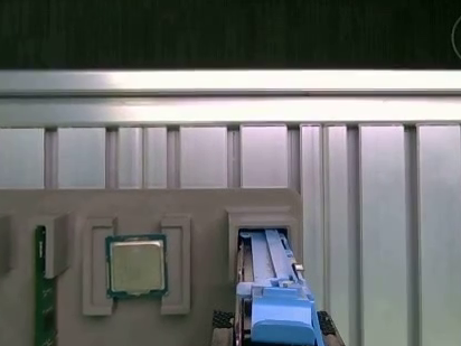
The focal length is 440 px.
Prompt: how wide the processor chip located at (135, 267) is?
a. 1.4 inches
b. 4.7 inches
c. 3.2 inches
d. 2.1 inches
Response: a.

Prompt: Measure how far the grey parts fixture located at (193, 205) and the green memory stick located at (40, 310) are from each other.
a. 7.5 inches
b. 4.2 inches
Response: b.

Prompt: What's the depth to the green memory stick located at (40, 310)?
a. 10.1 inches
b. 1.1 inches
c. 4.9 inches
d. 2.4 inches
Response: a.

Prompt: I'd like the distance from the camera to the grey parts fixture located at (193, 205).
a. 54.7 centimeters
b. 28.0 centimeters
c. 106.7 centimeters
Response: b.

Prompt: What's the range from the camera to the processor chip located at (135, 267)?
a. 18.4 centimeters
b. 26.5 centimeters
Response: b.

